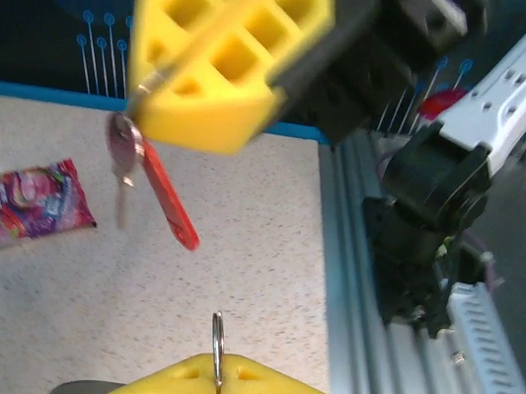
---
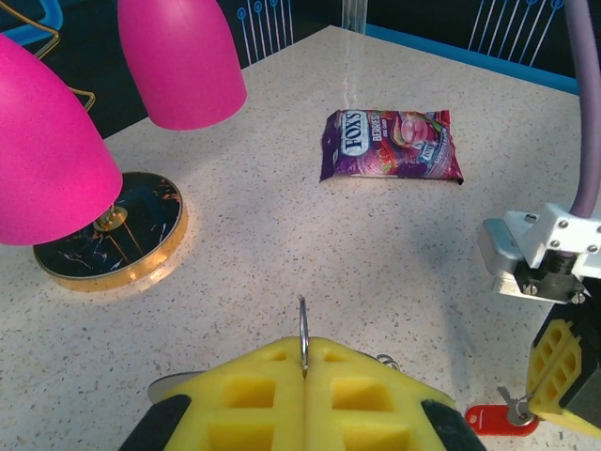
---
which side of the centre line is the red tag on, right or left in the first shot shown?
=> Left
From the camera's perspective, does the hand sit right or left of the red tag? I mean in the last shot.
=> Left
